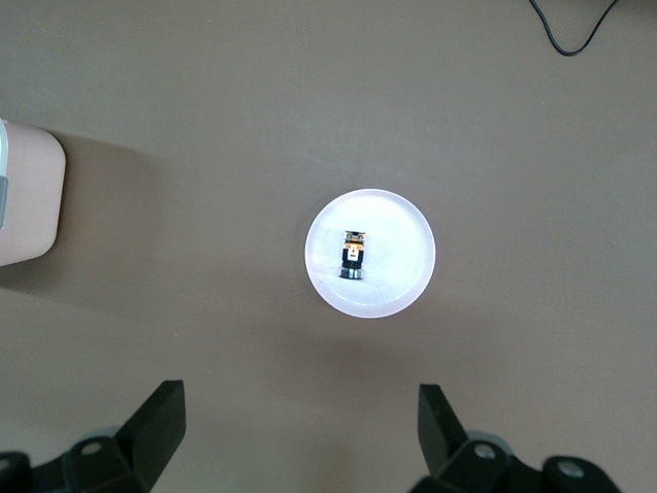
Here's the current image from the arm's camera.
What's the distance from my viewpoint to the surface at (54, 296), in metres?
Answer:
Roughly 0.636 metres.
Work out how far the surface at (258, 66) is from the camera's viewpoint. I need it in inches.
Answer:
22.6 inches or so.
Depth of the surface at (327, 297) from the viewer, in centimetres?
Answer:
It's 58.3 centimetres away.
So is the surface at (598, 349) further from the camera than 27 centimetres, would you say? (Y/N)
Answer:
Y
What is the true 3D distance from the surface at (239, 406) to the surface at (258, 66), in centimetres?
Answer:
51.6 centimetres
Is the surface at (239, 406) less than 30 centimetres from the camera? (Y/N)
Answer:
N
